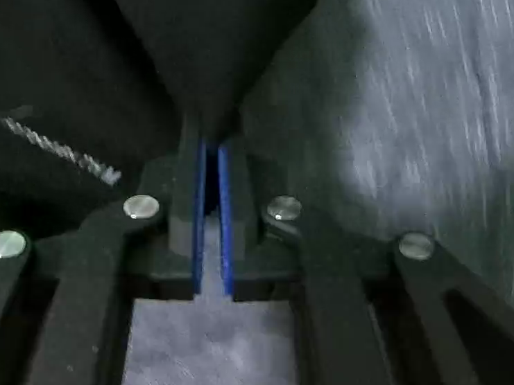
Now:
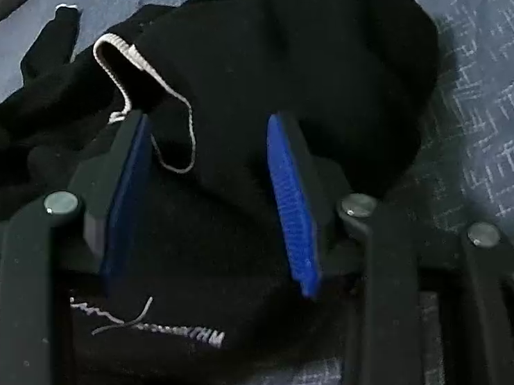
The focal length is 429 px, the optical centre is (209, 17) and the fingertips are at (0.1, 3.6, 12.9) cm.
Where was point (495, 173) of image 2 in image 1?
[395, 85]
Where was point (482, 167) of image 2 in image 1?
[384, 71]
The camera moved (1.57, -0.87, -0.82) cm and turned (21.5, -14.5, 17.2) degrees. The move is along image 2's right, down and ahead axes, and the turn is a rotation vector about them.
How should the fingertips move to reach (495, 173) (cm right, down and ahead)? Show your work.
In image 1: (395, 85)
Lens distortion: too large to triangulate
Depth by eye ≈ 13.3 cm
Right of the camera ≈ 11.3 cm
Down from the camera ≈ 6.2 cm
From the fingertips = (right, down, depth) − fingertips = (11.3, 6.2, 13.3) − (0.1, 3.6, 12.9) = (11.2, 2.6, 0.4) cm
Would the fingertips close on that exact spot? no
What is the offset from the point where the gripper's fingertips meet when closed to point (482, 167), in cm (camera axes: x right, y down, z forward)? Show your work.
In image 1: (384, 71)
Lens distortion: too large to triangulate
Depth by eye ≈ 13.9 cm
Right of the camera ≈ 11.0 cm
Down from the camera ≈ 6.1 cm
From the fingertips = (right, down, depth) − fingertips = (11.0, 6.1, 13.9) − (0.1, 3.6, 12.9) = (10.9, 2.5, 1.0) cm
Would the fingertips close on that exact spot? no
